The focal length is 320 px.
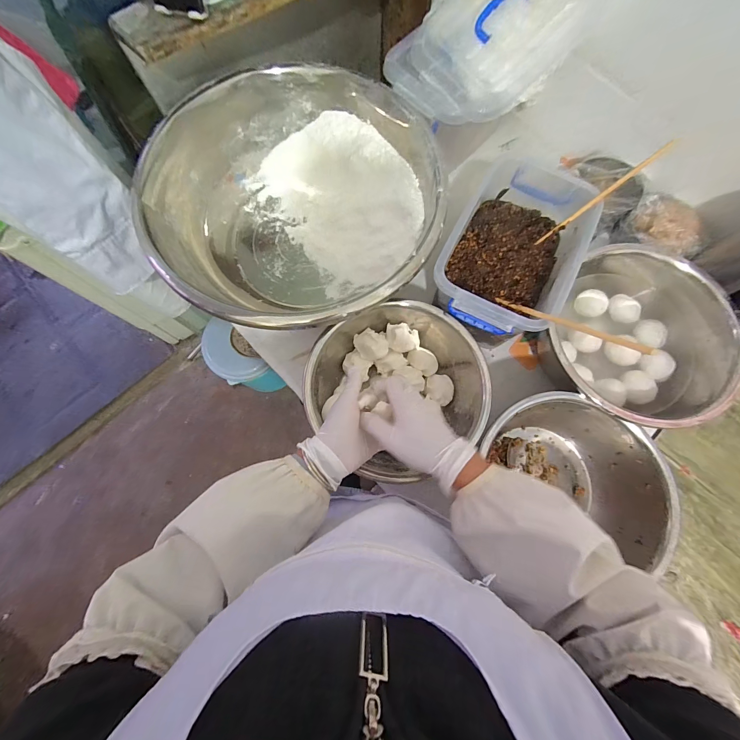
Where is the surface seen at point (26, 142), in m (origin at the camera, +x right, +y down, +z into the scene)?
(-0.447, -0.296, 0.417)

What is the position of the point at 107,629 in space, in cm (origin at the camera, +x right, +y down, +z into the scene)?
(-18.9, 18.7, 23.0)

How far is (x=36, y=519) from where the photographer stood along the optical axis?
3.936ft

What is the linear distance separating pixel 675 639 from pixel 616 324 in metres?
0.49

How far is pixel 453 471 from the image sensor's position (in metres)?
0.32

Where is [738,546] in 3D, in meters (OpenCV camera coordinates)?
(0.612, 0.293, 0.532)

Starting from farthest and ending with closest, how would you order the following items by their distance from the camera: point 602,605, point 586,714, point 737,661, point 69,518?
point 69,518, point 737,661, point 602,605, point 586,714

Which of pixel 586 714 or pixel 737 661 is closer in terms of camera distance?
pixel 586 714

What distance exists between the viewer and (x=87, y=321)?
132.2cm

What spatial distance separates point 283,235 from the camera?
0.66 m

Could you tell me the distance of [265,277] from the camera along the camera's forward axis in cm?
63.1

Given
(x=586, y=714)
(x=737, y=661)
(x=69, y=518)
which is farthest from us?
(x=69, y=518)

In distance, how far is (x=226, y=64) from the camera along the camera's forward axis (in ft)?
2.05

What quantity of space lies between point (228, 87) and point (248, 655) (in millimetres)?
787

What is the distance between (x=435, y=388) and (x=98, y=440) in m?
1.40

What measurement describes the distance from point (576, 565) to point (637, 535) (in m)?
0.30

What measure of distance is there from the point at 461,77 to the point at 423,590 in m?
0.70

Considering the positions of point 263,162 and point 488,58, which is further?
point 263,162

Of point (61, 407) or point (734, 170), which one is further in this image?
point (61, 407)

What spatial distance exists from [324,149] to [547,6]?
0.42m

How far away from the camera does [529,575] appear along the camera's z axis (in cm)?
27.0

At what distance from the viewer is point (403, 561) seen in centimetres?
22.3

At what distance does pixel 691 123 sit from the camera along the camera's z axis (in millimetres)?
609
